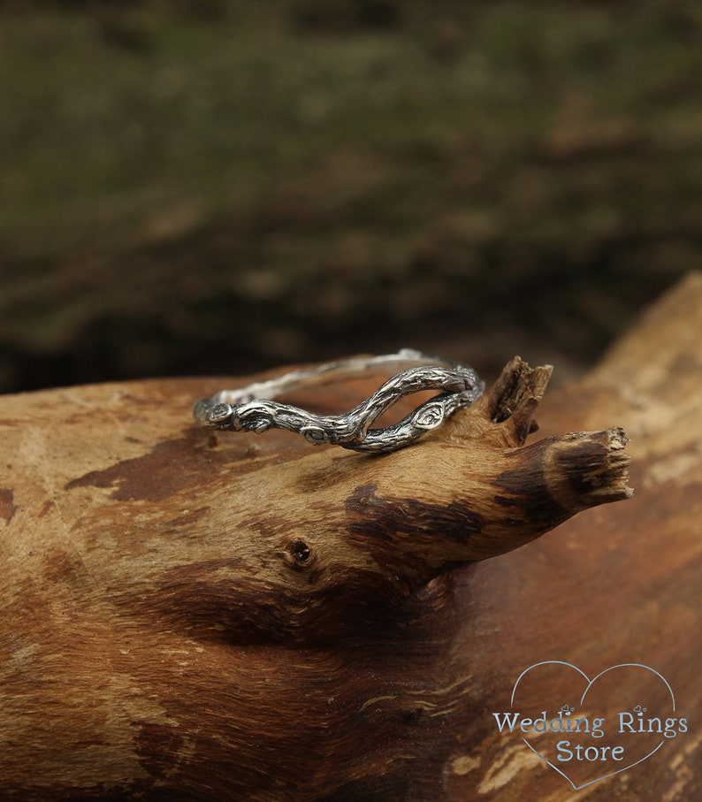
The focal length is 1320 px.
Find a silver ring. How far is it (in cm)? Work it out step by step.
Position in the image: (360, 417)
Endpoints: (195, 417), (482, 391)
Apparent span = sqrt((482 - 195)^2 + (417 - 391)^2) = 288 px
Actual span ≈ 2.0 cm
Depth = focal length * actual span / apparent span = 1320 * 2.0 / 288 = 9.2 cm
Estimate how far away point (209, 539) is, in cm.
8.9
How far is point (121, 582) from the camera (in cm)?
8.8
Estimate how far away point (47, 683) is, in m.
0.085
